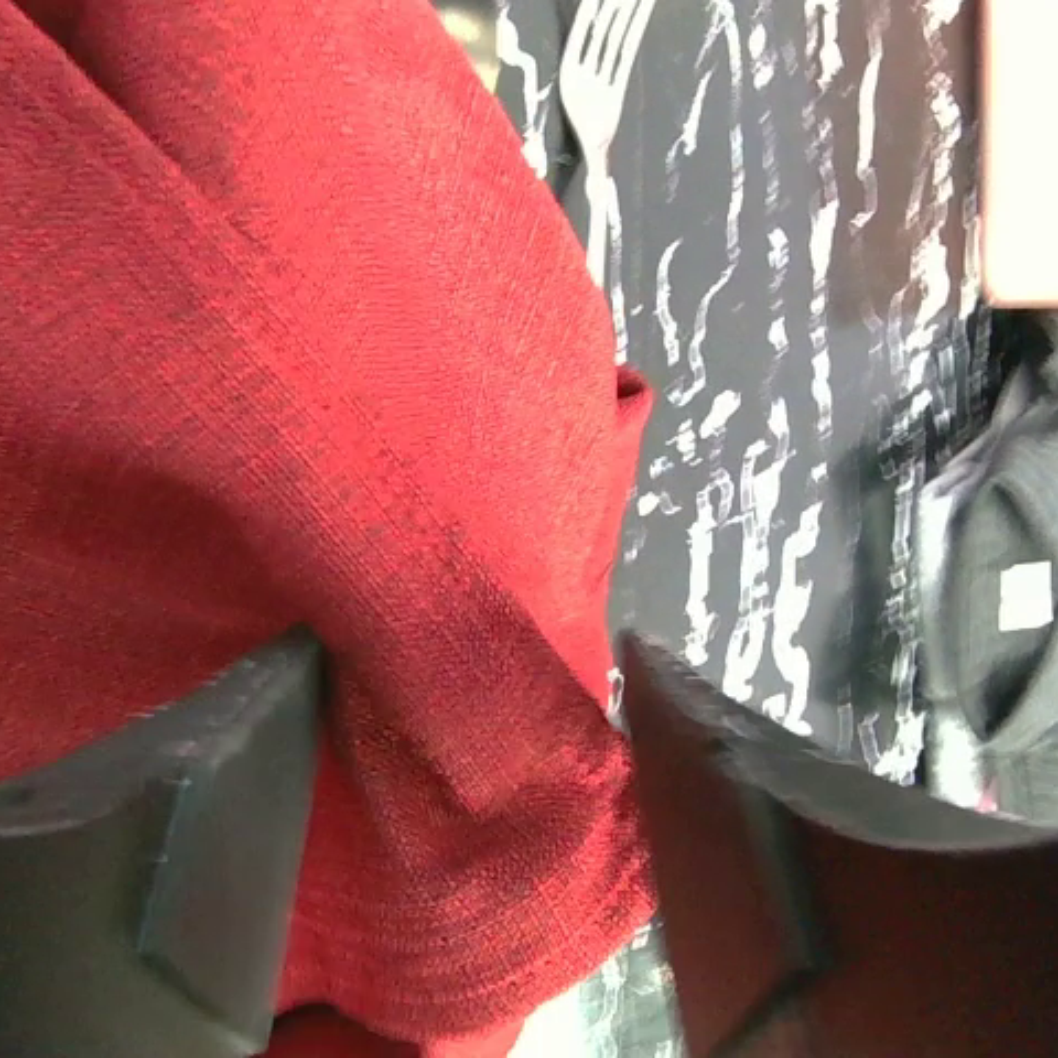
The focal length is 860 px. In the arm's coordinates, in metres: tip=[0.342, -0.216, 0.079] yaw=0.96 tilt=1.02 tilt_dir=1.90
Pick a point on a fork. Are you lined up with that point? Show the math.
Fork: at (605, 38)
Going straight down, the gripper lands at: (472, 648)
Error right in the image ≈ 0.107 m
Error up in the image ≈ 0.156 m
Image right, in the arm's axes = (cos(yaw), sin(yaw)) = (cos(0.96), sin(0.96)) = (0.574, 0.819)
Image up, in the arm's axes = (-sin(yaw), cos(yaw)) = (-0.819, 0.574)
Move = error right * image right + error up * image up = 0.107 * (0.574, 0.819) + 0.156 * (-0.819, 0.574) = (-0.066, 0.177) m
Target = tip + move = (0.342, -0.216) + (-0.066, 0.177) = (0.276, -0.039) m
Length of the move = sqrt((-0.066)^2 + 0.177^2) = 0.189 m
Lined up (within 0.02 m)? 0.189 >= 0.02, so no
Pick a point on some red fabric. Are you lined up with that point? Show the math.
Red fabric: at (195, 331)
Going straight down, the gripper lands at: (472, 648)
Error right in the image ≈ -0.043 m
Error up in the image ≈ 0.051 m
Image right, in the arm's axes = (cos(yaw), sin(yaw)) = (cos(0.96), sin(0.96)) = (0.574, 0.819)
Image up, in the arm's axes = (-sin(yaw), cos(yaw)) = (-0.819, 0.574)
Move = error right * image right + error up * image up = -0.043 * (0.574, 0.819) + 0.051 * (-0.819, 0.574) = (-0.066, -0.006) m
Target = tip + move = (0.342, -0.216) + (-0.066, -0.006) = (0.276, -0.222) m
Length of the move = sqrt((-0.066)^2 + (-0.006)^2) = 0.066 m
Lined up (within 0.02 m)? 0.066 >= 0.02, so no
